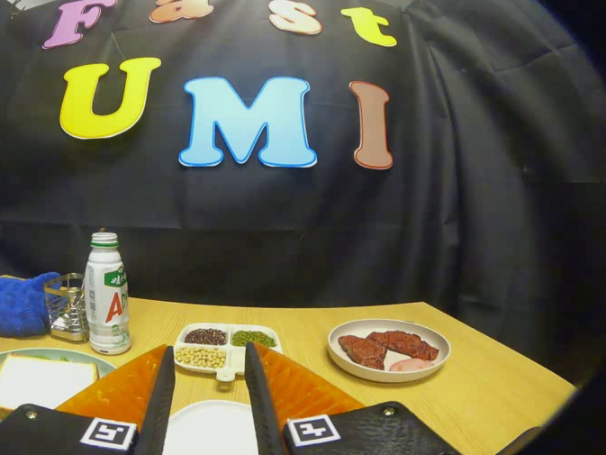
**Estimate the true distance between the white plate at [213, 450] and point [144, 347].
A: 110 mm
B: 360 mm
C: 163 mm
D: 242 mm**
D: 242 mm

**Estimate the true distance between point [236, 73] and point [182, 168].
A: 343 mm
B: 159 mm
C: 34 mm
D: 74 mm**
A: 343 mm

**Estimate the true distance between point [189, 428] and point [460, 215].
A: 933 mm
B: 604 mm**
A: 933 mm

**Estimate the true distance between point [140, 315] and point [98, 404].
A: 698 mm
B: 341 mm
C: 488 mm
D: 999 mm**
C: 488 mm

